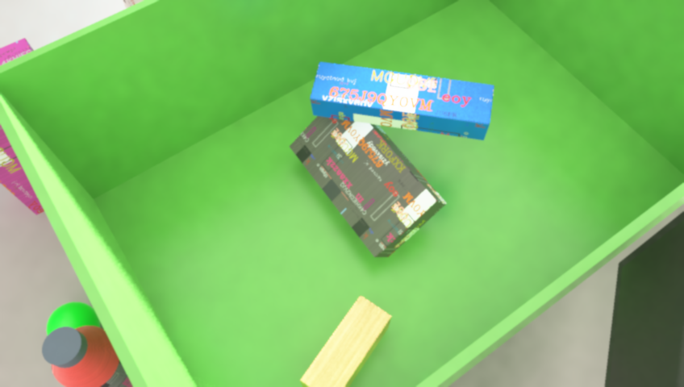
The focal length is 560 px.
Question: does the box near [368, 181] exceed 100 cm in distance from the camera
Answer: No.

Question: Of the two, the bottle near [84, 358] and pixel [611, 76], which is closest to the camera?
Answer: bottle near [84, 358]

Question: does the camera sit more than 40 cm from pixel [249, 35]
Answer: Yes.

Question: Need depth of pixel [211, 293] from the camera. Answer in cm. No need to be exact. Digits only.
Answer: 60

